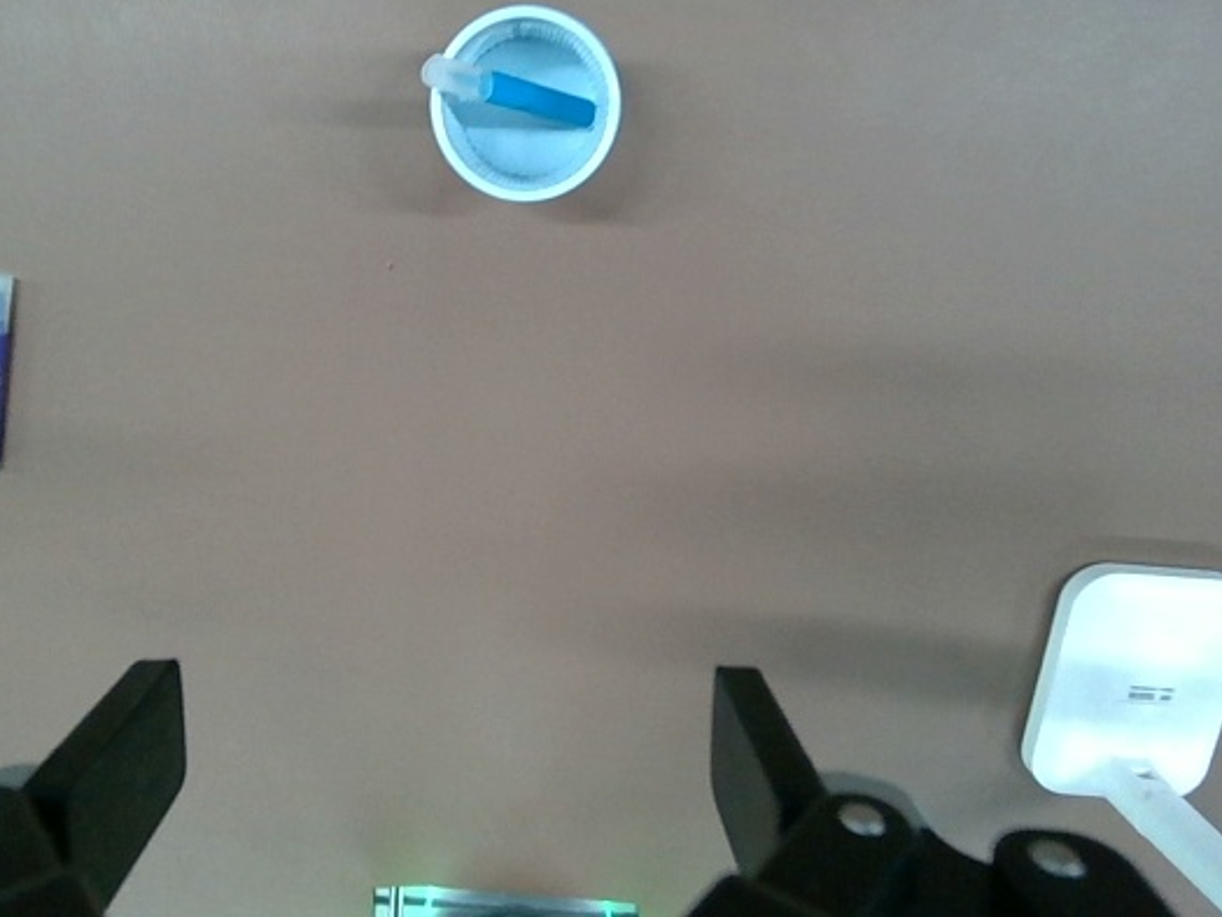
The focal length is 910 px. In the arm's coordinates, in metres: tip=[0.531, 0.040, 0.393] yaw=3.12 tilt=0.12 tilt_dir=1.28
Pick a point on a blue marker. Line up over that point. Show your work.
Blue marker: at (530, 99)
Where the gripper would land: (512, 309)
Error right in the picture ≈ 0.012 m
Error up in the picture ≈ 0.120 m
Picture right, in the arm's axes = (cos(yaw), sin(yaw)) = (cos(3.12), sin(3.12)) = (-1.000, 0.022)
Picture up, in the arm's axes = (-sin(yaw), cos(yaw)) = (-0.022, -1.000)
Move = error right × picture right + error up × picture up = 0.012 × (-1.000, 0.022) + 0.120 × (-0.022, -1.000) = (-0.015, -0.120) m
Goal = tip + move = (0.531, 0.040) + (-0.015, -0.120) = (0.516, -0.080) m
Length of the move = √((-0.015)² + (-0.120)²) = 0.121 m
Already lined up (within 0.02 m)? 0.121 ≥ 0.02, so no
